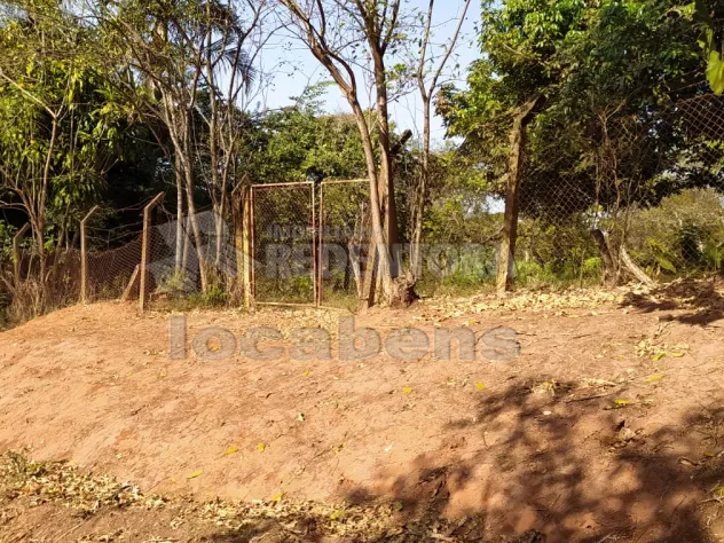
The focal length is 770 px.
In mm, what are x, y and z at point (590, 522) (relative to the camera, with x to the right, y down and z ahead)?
(1148, 1265, 3903)

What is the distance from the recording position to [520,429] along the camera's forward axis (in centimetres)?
471

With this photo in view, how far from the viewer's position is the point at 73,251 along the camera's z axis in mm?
12561

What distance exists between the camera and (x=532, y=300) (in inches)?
292

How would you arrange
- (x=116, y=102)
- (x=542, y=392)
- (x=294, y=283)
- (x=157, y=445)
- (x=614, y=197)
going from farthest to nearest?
(x=116, y=102) → (x=294, y=283) → (x=614, y=197) → (x=157, y=445) → (x=542, y=392)

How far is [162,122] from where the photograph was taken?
42.5 ft

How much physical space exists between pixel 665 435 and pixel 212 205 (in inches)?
404

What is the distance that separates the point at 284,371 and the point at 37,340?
14.9ft

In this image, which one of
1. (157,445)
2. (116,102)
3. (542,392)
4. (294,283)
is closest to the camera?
(542,392)

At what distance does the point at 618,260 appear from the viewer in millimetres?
7556

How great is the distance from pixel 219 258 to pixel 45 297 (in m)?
3.27

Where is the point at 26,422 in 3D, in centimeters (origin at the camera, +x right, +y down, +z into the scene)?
(-319, 144, 729)

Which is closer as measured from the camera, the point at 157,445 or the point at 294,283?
the point at 157,445

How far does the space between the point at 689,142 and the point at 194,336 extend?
5525 millimetres

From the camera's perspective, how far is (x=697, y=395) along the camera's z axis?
14.8ft

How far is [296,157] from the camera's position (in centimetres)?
1564

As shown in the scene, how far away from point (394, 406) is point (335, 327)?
8.07 ft

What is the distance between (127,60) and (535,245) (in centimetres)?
699

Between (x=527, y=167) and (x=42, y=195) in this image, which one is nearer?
(x=527, y=167)

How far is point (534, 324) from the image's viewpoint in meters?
6.56

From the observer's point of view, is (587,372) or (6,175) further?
(6,175)

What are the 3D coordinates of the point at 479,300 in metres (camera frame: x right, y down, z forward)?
(1.17, 0.29, 7.76)

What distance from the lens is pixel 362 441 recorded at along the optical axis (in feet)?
16.9
